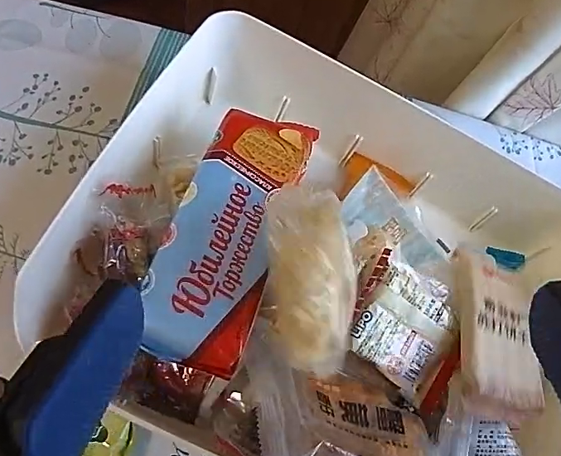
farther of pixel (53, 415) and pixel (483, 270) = Pixel (483, 270)
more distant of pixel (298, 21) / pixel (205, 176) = Pixel (298, 21)
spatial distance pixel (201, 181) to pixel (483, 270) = 20.0 cm
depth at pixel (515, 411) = 28.5 cm
